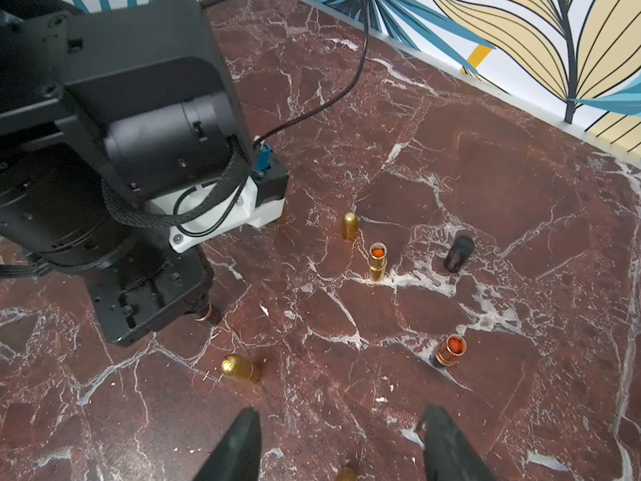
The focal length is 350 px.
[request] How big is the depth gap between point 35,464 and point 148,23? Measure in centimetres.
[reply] 20.8
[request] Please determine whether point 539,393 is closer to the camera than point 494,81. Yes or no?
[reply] Yes
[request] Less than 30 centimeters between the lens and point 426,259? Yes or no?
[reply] No
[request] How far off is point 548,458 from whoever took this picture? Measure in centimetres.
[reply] 30.0
